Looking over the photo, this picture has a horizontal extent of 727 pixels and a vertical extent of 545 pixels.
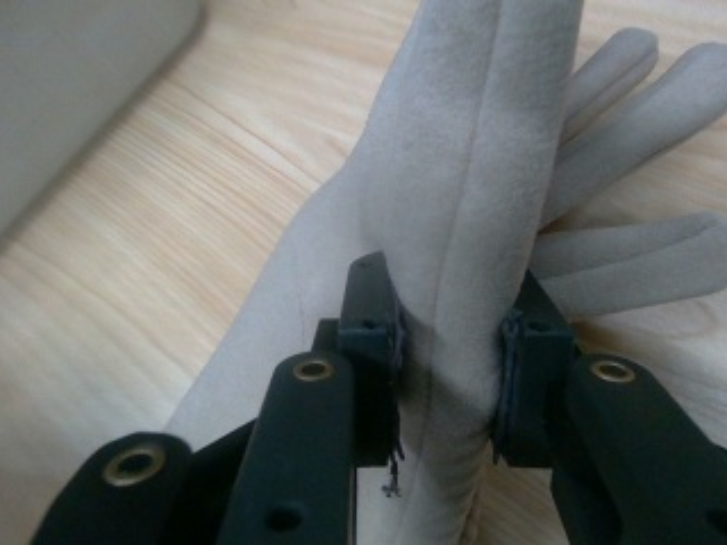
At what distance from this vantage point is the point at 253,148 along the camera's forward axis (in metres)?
0.20

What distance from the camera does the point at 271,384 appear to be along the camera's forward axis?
69 mm

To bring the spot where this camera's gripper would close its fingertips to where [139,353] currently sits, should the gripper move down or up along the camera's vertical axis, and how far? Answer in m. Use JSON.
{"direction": "down", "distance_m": 0.020}

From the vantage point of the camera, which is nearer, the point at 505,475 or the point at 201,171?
the point at 505,475

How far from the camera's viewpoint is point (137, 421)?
0.17 meters

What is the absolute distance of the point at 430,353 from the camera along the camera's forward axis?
8.7 cm

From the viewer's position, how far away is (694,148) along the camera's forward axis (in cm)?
14.5

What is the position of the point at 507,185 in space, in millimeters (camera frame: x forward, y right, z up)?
(76, 22, 14)

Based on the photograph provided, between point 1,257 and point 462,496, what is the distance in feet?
0.73

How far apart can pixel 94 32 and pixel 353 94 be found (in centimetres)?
11.0

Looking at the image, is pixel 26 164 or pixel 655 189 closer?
pixel 655 189

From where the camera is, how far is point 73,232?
0.21 m

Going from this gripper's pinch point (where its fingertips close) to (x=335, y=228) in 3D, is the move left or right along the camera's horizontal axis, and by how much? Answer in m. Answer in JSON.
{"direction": "left", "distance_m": 0.022}

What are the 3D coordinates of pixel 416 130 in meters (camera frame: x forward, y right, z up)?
(0.079, 0.009, 0.023)

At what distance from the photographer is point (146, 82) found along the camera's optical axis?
237 mm

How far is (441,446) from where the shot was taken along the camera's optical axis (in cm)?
8.9

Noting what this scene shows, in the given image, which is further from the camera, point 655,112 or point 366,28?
point 366,28

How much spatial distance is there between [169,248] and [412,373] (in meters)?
0.14

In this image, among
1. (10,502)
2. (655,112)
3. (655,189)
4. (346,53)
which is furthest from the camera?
(346,53)

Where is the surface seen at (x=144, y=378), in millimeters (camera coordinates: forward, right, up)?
(173, -76, -37)

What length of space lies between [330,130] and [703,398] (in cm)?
15.0

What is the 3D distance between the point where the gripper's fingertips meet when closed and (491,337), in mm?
30

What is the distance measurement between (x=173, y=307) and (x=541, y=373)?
0.470ft

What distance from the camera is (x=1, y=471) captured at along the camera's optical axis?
17.6 centimetres

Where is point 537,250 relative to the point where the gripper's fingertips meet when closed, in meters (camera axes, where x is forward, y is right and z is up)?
(0.015, 0.032, 0.014)

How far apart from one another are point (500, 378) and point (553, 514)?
2.34 inches

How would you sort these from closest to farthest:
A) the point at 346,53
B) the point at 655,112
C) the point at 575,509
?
the point at 575,509 → the point at 655,112 → the point at 346,53
